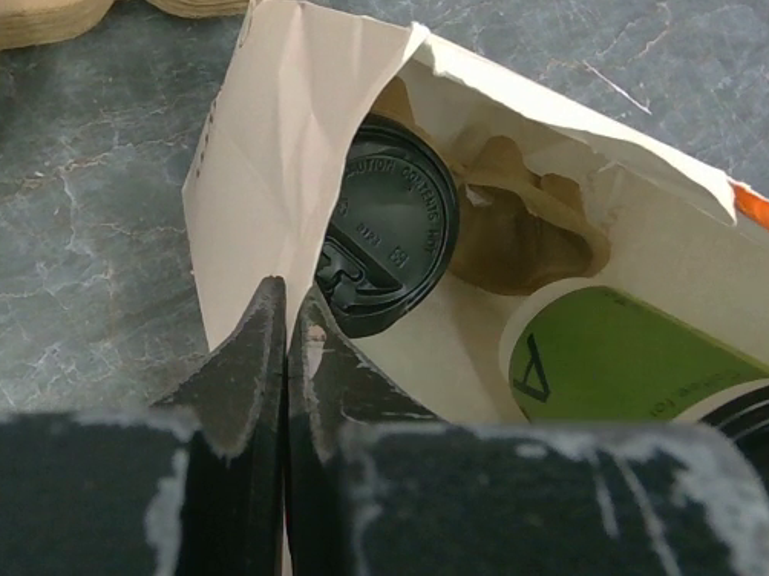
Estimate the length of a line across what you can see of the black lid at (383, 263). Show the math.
True span ≈ 7.8 cm
Endpoints: (364, 335), (417, 137)
Span in the image = √((417 − 364)² + (335 − 137)²) = 205 px
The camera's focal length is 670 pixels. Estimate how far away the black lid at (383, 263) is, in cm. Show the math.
Depth = focal length × true span ÷ span in the image = 670 × 7.8 ÷ 205 = 25.5 cm
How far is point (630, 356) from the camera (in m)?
0.24
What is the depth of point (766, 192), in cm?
52.9
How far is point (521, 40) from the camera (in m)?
0.48
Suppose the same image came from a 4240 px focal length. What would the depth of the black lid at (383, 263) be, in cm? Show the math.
Depth = focal length × true span ÷ span in the image = 4240 × 7.8 ÷ 205 = 161.3 cm
